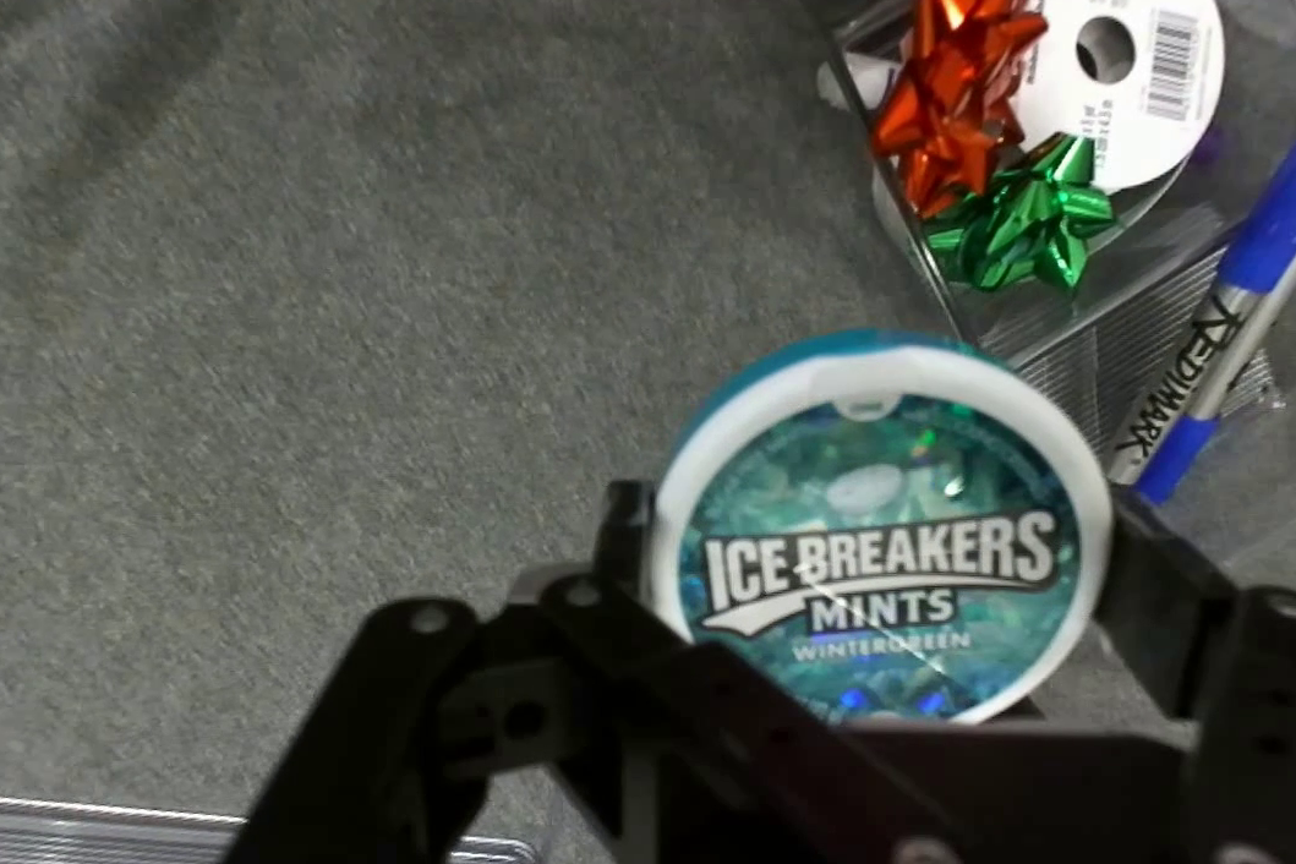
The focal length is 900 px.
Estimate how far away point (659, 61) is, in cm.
27.9
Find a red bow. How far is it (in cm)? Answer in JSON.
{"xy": [953, 99], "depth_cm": 24.0}
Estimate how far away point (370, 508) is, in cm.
31.2
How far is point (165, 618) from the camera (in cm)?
31.1
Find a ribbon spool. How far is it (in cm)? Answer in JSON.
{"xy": [1163, 93], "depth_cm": 27.6}
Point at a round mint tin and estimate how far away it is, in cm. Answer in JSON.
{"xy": [881, 471], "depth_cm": 14.7}
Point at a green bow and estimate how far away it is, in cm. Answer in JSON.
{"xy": [1034, 216], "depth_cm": 26.3}
